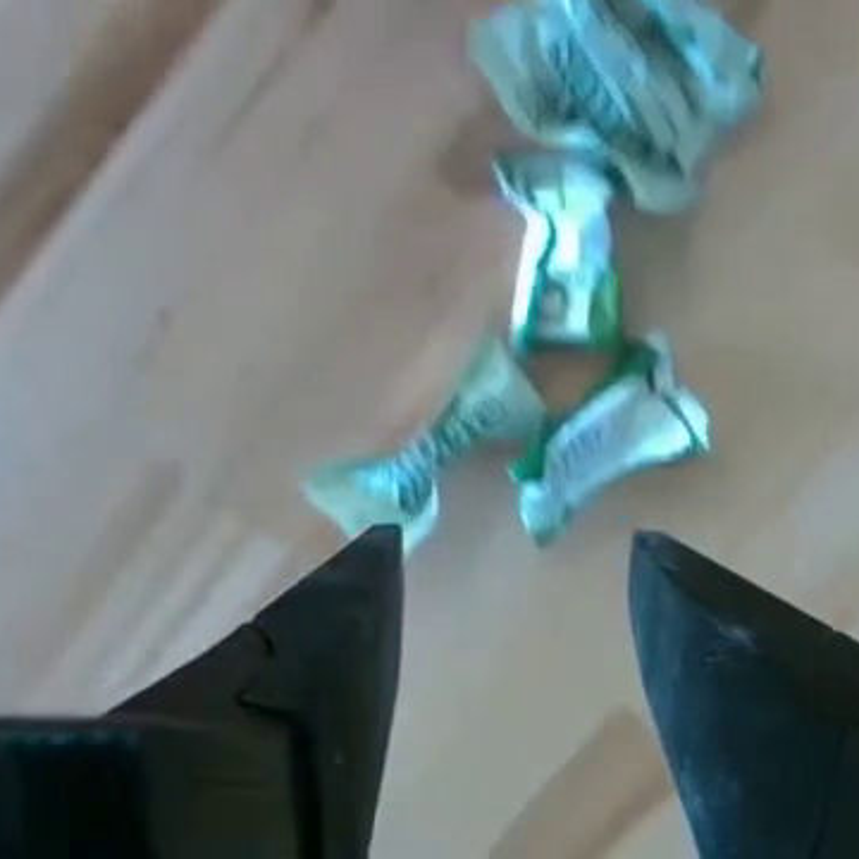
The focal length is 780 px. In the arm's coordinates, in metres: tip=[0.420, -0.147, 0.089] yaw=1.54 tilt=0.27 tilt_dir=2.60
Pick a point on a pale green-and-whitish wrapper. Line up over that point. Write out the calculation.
Pale green-and-whitish wrapper: pixel (368, 492)
Going straight down, the gripper lands at: (454, 476)
Offset right in the picture ≈ -0.021 m
Offset up in the picture ≈ -0.002 m
Picture right, in the arm's axes = (cos(yaw), sin(yaw)) = (cos(1.54), sin(1.54)) = (0.031, 1.000)
Picture up, in the arm's axes = (-sin(yaw), cos(yaw)) = (-1.000, 0.031)
Move = offset right · picture right + offset up · picture up = -0.021 · (0.031, 1.000) + (-0.002) · (-1.000, 0.031) = (0.001, -0.021) m
New position = tip + move = (0.420, -0.147) + (0.001, -0.021) = (0.421, -0.168) m
Length of the move = √(0.001² + (-0.021)²) = 0.021 m
Already lined up (within 0.02 m)? 0.021 ≥ 0.02, so no
